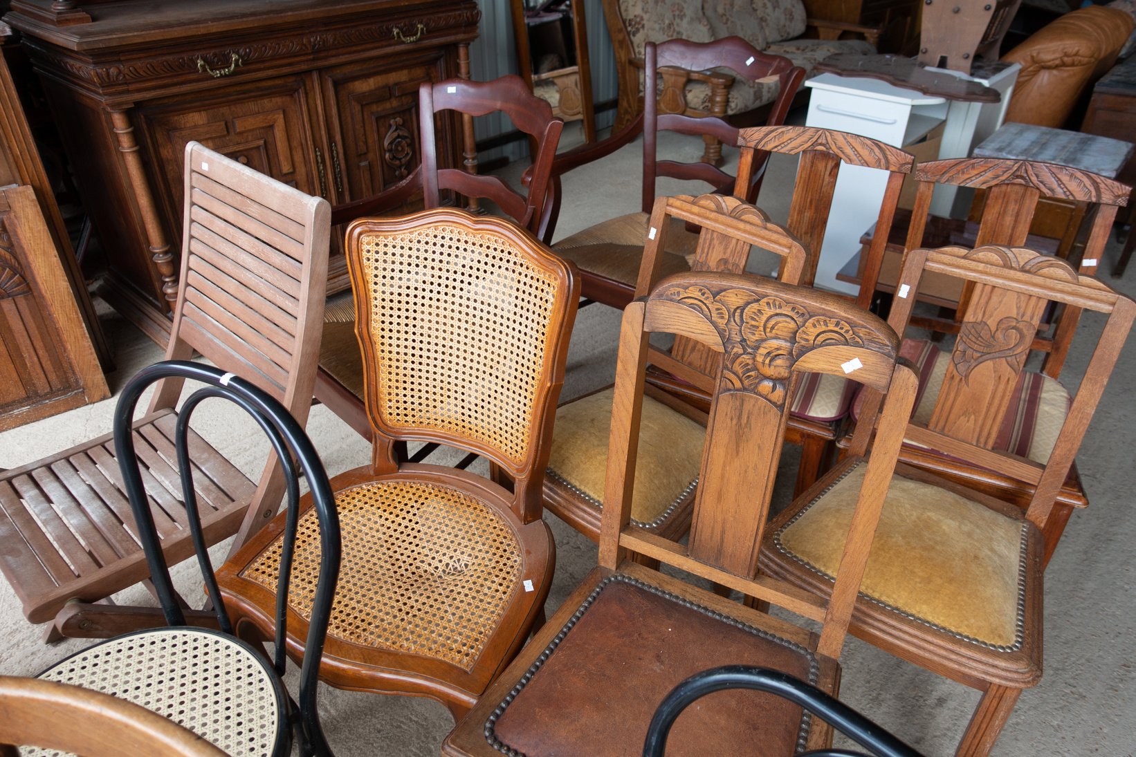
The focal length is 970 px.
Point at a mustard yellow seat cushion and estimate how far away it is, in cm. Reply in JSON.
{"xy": [923, 555], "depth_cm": 149.3}
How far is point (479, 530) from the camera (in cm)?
157.2
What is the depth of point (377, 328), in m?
1.58
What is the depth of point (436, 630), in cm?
141.2
